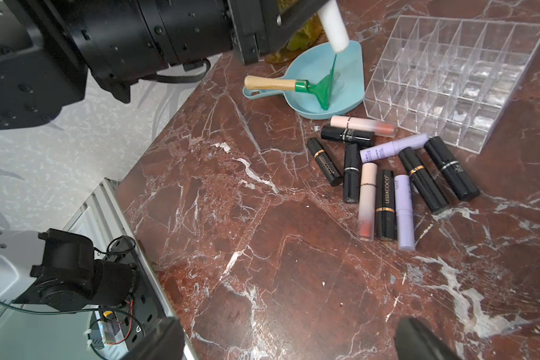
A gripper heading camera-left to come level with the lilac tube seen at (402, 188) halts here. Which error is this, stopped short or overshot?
overshot
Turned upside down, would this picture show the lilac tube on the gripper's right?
no
